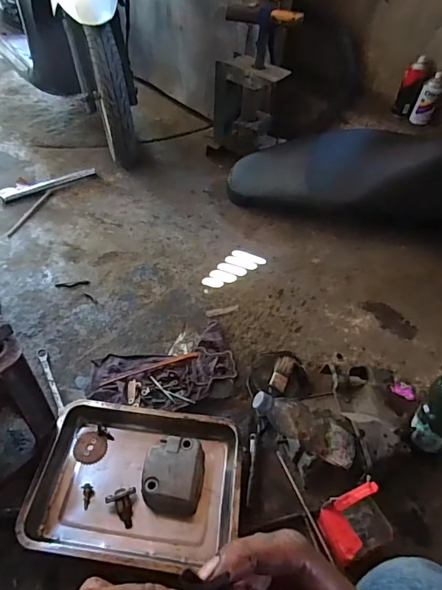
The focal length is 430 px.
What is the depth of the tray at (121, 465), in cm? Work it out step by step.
Edges: (30, 484), (239, 515)
Actual size ≈ 37.4 cm
Size in pixels = √((239 − 30)² + (515 − 484)²) = 211 px
Depth = focal length × actual size ÷ size in pixels = 430 × 37.4 ÷ 211 = 76.2 cm
